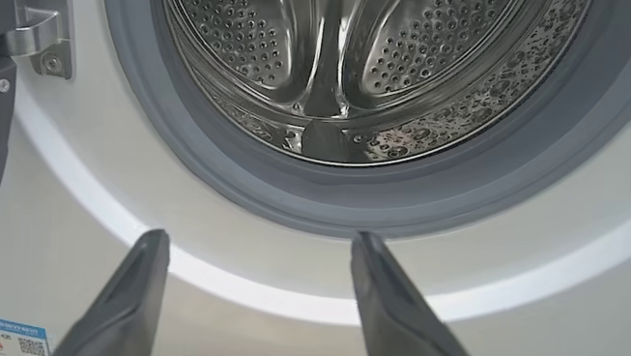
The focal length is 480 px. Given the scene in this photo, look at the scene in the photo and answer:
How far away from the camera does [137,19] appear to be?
263 millimetres

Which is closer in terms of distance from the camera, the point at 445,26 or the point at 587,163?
the point at 587,163

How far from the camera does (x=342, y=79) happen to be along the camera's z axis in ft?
2.128

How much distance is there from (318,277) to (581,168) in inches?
7.87

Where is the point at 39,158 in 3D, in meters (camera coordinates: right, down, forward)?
(-0.186, -0.013, 0.301)

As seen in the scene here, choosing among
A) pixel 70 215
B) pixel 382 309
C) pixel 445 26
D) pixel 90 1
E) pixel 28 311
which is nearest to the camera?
pixel 382 309

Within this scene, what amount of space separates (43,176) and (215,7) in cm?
35.0

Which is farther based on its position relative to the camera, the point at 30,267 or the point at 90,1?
the point at 30,267

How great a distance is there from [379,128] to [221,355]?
14.82 inches

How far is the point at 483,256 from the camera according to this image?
376mm

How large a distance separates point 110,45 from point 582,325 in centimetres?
39.9

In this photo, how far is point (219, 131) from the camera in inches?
12.69

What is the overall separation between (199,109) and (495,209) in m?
0.217

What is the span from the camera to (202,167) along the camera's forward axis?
0.324 meters

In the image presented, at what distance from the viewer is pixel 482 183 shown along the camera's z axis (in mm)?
342

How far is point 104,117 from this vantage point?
0.303 metres

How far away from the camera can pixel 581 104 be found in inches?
12.22

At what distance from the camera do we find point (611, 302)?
0.377 m

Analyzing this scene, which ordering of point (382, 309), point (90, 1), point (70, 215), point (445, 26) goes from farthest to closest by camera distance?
point (445, 26) > point (70, 215) > point (90, 1) > point (382, 309)

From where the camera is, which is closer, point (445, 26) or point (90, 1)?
point (90, 1)

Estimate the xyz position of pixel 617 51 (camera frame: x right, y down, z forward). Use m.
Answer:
(0.172, -0.072, 0.290)

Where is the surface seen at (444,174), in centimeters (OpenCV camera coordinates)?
(9.2, -0.2, 35.7)

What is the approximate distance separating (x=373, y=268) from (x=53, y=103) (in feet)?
0.918
